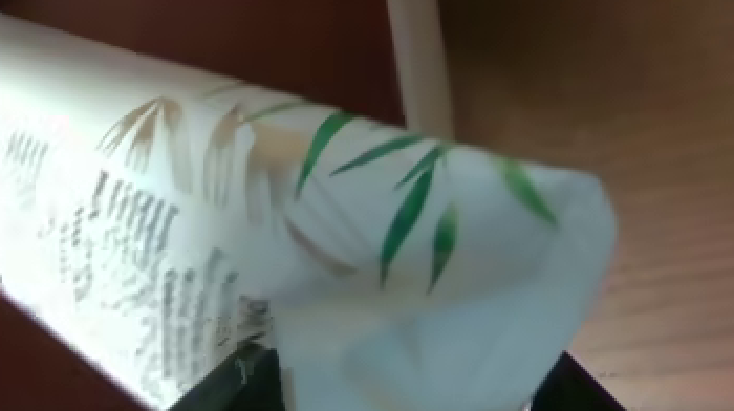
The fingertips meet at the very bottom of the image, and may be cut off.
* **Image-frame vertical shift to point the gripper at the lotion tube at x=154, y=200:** up
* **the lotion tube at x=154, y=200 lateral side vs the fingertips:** left
